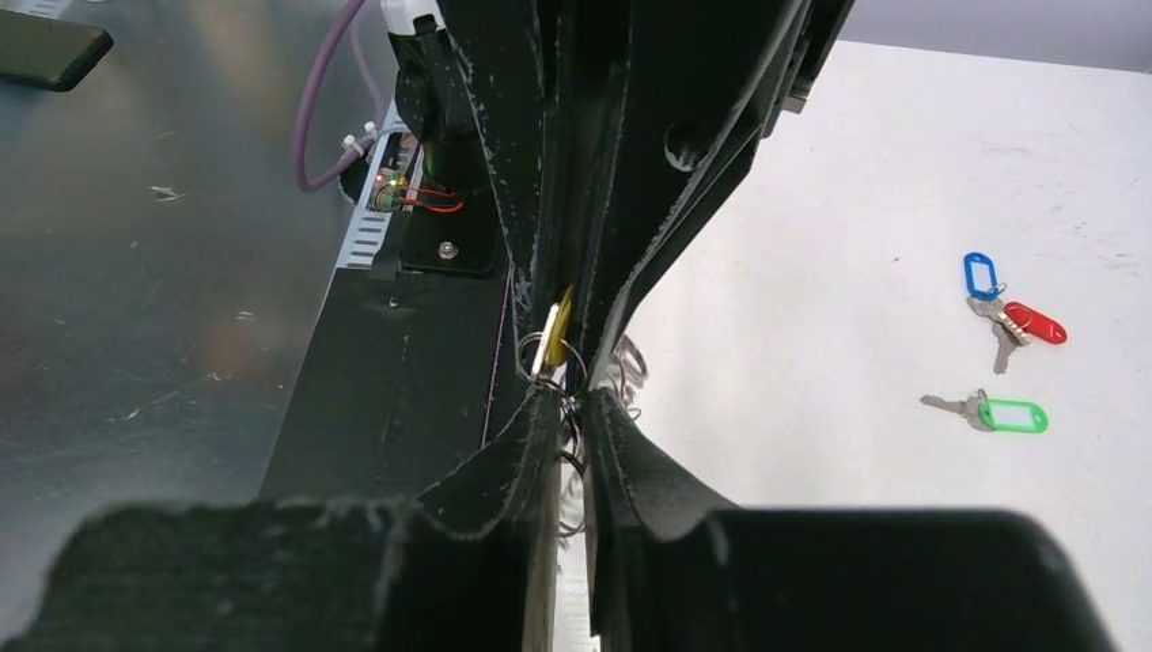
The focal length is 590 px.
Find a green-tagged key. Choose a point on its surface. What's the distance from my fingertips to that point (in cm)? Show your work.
Where the fingertips would meet: at (571, 401), depth ≈ 14.9 cm
Green-tagged key: at (1005, 414), depth ≈ 40.8 cm
Ahead = object depth - fingertip depth = 40.8 - 14.9 = 25.9 cm
Right of the fingertips ≈ 30.3 cm
Down from the fingertips ≈ 4.1 cm
Total distance = √(ahead² + right² + down²) = √(25.9² + 30.3² + 4.1²) = 40.1 cm
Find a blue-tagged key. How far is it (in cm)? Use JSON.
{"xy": [985, 288], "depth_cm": 46.2}
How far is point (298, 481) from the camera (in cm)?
35.3
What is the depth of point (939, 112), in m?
0.572
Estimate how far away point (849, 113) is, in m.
0.561
